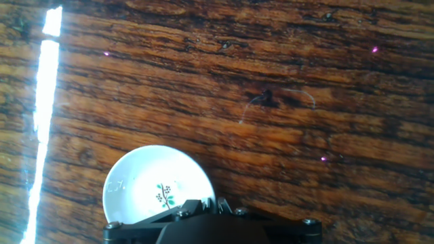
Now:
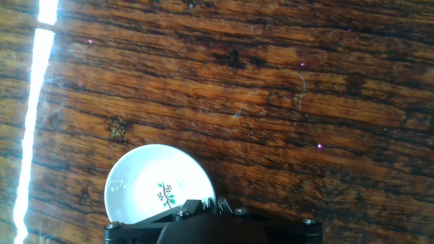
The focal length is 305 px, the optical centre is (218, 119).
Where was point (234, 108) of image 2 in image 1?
[266, 147]
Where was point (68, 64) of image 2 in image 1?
[100, 101]
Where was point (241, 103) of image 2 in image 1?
[273, 142]
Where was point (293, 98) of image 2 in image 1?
[327, 139]
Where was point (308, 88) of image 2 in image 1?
[344, 129]
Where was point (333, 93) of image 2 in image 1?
[369, 134]
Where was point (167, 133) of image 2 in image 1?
hidden
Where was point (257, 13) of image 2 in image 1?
[292, 54]
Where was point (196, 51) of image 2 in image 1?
[230, 90]
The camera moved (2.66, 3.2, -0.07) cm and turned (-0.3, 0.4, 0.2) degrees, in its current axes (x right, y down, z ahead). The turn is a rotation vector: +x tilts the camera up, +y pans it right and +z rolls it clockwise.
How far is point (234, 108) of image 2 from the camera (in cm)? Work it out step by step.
Same point in image 1: (266, 147)
Lens distortion: small
With the camera's turn undone = (266, 147) rotated by (0.3, -0.4, -0.2) degrees = (264, 145)
Parallax in y = 145 - 108 = 37 px
Pixels from centre = 145 - 119 = 26 px
Depth = (focal length * move down - pixels from centre * move ahead) / parallax = (305 * 3.2 - 26 * (-0.07)) / 37 = (976 - (-1.82)) / 37 = 977.82 / 37 = 26.4 cm
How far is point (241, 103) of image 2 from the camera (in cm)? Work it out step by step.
Same point in image 1: (273, 142)
Lens distortion: small
With the camera's turn undone = (273, 142) rotated by (0.3, -0.4, -0.2) degrees = (271, 140)
Parallax in y = 140 - 103 = 37 px
Pixels from centre = 140 - 119 = 21 px
Depth = (focal length * move down - pixels from centre * move ahead) / parallax = (305 * 3.2 - 21 * (-0.07)) / 37 = (976 - (-1.47)) / 37 = 977.47 / 37 = 26.4 cm
